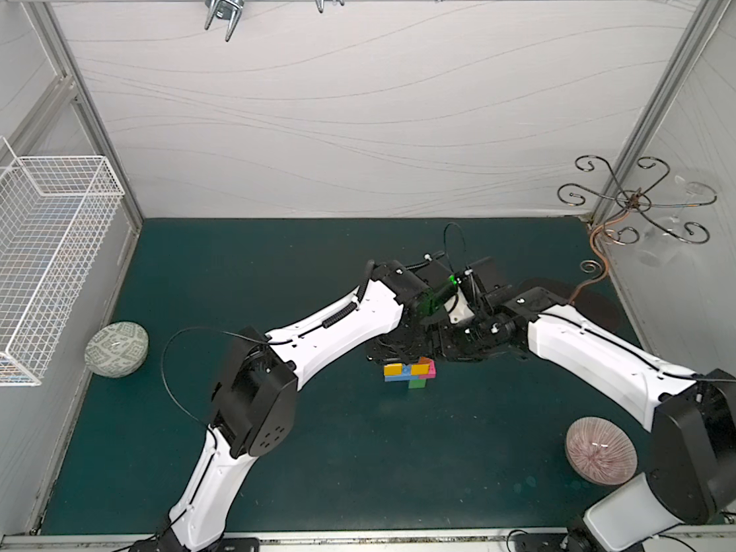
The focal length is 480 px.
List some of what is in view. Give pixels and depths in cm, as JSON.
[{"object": "green mat", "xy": [530, 441], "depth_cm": 86.5}, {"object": "copper curled hook stand", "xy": [626, 203], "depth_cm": 82.4}, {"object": "pink patterned round bowl", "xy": [594, 445], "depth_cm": 84.7}, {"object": "green patterned round bowl", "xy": [113, 350], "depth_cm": 97.8}]
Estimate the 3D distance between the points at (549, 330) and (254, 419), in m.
0.369
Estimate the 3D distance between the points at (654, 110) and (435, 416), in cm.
78.0
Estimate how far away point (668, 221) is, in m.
0.869
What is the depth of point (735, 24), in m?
0.850
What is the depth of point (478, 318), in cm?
74.5
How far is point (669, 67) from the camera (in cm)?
95.5
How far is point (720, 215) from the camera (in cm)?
86.9
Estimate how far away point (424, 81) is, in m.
0.986
